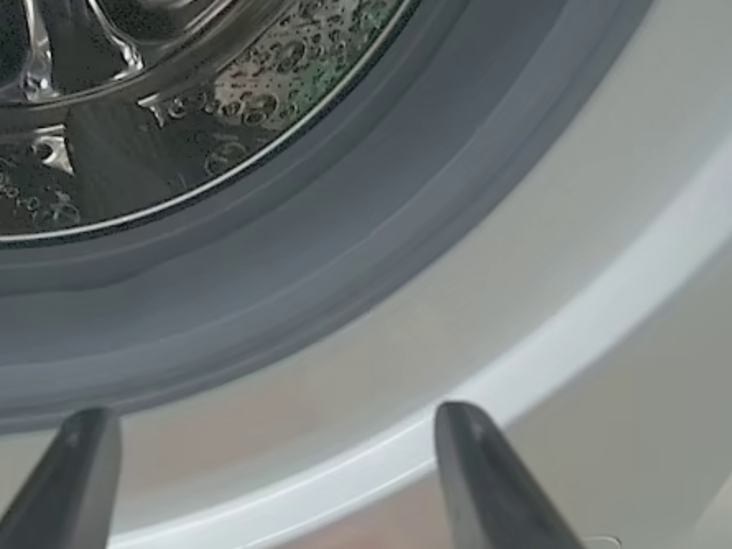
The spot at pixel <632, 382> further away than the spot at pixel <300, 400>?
Yes.
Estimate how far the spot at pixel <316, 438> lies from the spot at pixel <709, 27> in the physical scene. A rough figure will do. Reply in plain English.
The spot at pixel <709, 27> and the spot at pixel <316, 438> are 16 cm apart.
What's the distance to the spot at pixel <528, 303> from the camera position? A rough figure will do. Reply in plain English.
The camera is separated from the spot at pixel <528, 303> by 26 cm.
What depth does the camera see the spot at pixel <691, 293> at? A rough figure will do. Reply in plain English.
Seen from the camera, the spot at pixel <691, 293> lies at a depth of 28 cm.
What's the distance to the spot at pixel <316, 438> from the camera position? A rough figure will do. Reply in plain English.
The depth of the spot at pixel <316, 438> is 27 cm.
